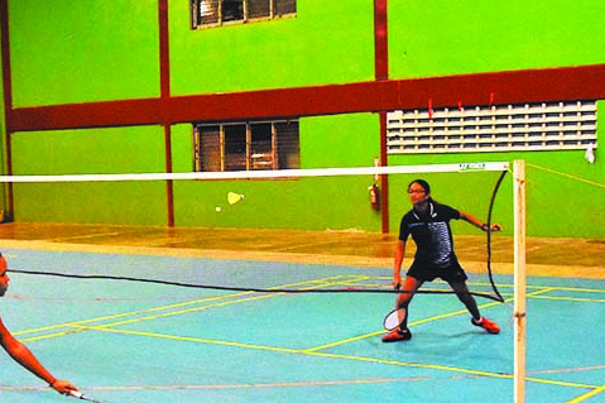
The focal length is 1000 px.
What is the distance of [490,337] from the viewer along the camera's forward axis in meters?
10.8

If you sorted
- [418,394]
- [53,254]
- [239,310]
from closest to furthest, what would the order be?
[418,394] → [239,310] → [53,254]

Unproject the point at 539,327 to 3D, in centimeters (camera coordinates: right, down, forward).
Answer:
(270, 144, 1135)

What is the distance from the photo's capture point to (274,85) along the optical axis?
26.1 meters

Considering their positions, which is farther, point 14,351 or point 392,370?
point 392,370

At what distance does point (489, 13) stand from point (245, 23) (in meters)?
6.96

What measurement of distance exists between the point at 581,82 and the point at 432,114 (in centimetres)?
360

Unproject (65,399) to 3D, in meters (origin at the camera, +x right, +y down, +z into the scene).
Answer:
(-2.00, 1.67, 8.42)

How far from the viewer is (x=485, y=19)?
22.8 meters

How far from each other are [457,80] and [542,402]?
15898 millimetres

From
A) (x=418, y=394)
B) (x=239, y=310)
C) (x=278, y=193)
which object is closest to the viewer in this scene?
(x=418, y=394)

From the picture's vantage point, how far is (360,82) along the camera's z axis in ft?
81.0

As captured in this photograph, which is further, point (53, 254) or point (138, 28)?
point (138, 28)

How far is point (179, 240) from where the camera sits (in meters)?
24.1

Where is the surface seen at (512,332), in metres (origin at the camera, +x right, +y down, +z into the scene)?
(2.33, 1.46, 11.10)

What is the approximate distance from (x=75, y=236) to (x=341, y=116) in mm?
7614

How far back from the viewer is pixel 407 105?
23929 millimetres

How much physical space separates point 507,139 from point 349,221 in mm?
4607

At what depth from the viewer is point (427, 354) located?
1000 cm

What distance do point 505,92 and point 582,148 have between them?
2152 mm

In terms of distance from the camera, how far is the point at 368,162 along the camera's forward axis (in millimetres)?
24636

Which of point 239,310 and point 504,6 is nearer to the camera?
point 239,310

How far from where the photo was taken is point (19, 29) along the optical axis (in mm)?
31754
